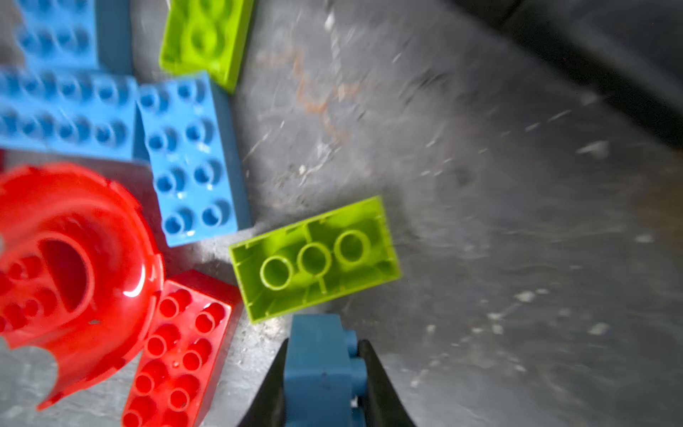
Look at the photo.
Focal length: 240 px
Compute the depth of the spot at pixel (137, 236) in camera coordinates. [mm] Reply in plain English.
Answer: That's 108 mm.
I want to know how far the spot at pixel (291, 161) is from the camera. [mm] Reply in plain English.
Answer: Roughly 118 mm from the viewpoint.
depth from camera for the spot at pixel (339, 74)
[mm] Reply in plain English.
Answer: 116 mm.
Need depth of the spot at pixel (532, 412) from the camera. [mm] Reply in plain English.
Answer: It's 117 mm away.
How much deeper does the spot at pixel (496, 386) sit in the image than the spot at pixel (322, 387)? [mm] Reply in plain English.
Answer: 52 mm farther.
